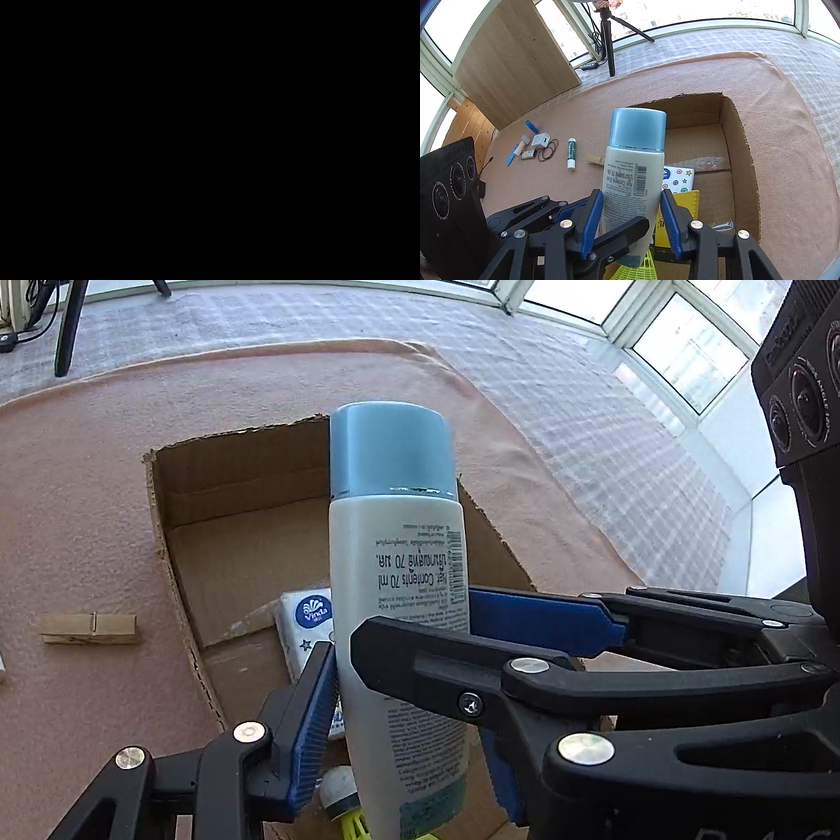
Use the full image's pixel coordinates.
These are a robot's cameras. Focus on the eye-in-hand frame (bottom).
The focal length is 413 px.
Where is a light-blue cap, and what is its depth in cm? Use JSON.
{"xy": [393, 451], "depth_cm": 11.5}
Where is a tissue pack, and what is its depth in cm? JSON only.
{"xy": [304, 618], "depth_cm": 19.4}
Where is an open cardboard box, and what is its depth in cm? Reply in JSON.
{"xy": [179, 490], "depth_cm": 20.3}
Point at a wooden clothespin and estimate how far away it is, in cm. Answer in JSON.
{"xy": [91, 627], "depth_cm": 16.2}
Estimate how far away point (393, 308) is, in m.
0.56
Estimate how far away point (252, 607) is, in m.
0.21
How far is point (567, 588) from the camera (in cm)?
33.5
